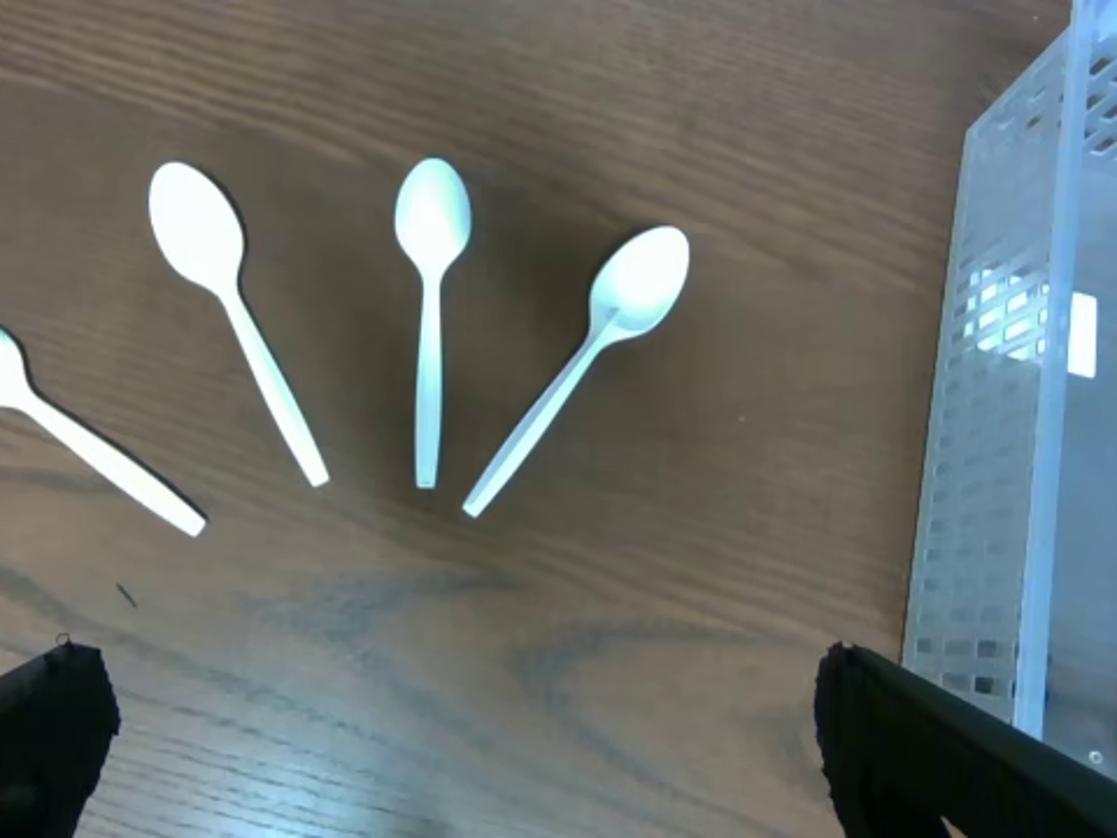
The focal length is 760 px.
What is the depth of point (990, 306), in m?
0.339
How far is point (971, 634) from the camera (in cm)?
29.1
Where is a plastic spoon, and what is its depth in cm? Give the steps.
Position in the image: (194, 217)
Edge pixels: (165, 164), (323, 481)
Span in the image = √((323 − 165)² + (481 − 164)²) = 354 px
Real span ≈ 16.9 cm
Depth = focal length × real span ÷ span in the image = 760 × 16.9 ÷ 354 = 36.3 cm
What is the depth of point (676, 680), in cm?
33.0
